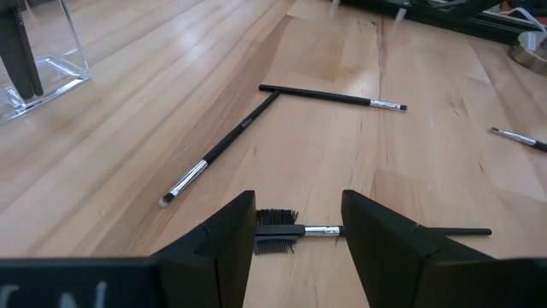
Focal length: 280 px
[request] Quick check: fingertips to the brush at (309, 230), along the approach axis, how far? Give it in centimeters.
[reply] 4.0
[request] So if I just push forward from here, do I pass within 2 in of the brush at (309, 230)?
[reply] yes
